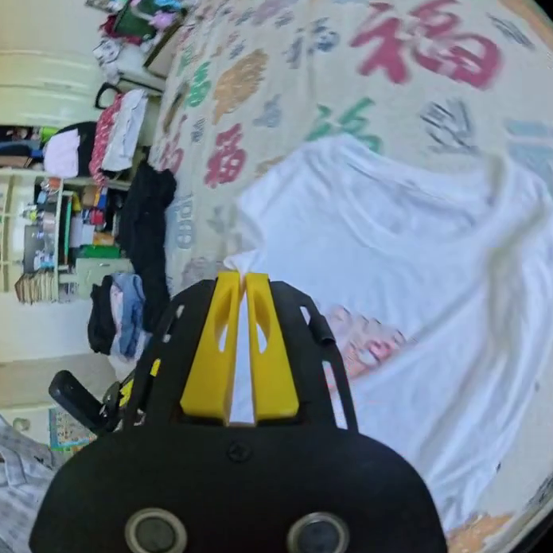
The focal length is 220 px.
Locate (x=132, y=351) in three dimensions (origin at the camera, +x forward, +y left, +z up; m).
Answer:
(0.502, 0.384, -0.205)

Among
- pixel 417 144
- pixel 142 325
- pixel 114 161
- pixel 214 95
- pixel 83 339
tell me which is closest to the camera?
pixel 417 144

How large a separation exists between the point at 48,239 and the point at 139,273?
1716mm

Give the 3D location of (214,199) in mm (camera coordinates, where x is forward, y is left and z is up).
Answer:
(364, 105, 135)

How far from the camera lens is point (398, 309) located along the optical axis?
0.606 feet

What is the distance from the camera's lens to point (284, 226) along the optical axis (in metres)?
0.267

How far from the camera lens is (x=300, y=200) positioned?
25.1cm

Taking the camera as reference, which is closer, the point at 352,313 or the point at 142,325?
the point at 352,313

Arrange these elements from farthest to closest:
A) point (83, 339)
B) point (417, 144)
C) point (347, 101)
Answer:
1. point (83, 339)
2. point (347, 101)
3. point (417, 144)

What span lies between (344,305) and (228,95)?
1.394ft

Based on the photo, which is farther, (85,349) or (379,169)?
(85,349)

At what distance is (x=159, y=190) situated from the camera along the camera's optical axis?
0.434 meters

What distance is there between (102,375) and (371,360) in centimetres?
247.5

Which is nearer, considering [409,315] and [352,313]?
[409,315]

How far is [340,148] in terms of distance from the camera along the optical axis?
8.41 inches

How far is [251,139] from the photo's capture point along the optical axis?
30.3 centimetres

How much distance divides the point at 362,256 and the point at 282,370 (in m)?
0.165

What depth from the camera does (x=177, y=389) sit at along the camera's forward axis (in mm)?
59

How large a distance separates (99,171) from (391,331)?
1376mm

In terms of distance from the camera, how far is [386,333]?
7.53 inches

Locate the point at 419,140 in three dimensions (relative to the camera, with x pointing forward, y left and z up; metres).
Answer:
(0.162, -0.136, 0.122)

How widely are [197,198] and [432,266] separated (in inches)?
15.60

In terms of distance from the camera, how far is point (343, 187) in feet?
0.708
